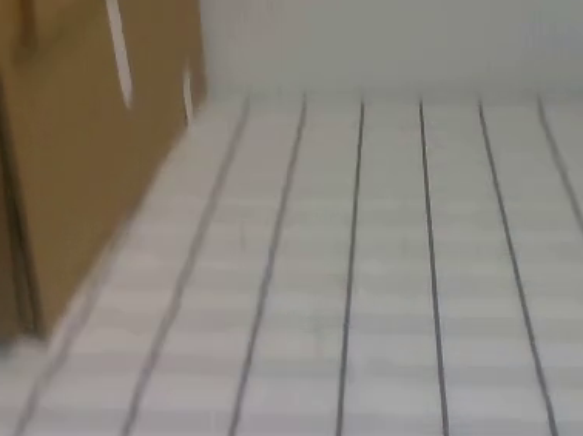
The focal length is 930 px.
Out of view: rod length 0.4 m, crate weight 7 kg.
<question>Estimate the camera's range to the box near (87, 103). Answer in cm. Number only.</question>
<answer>53.5</answer>
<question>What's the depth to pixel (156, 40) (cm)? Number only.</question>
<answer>65.1</answer>
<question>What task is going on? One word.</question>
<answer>Unclear</answer>
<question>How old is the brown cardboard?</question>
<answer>Can't tell from the photo.</answer>
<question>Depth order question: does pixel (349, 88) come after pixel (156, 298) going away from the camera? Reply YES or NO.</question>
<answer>YES</answer>
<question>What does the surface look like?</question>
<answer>White with dark lines.</answer>
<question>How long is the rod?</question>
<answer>0.4 m</answer>
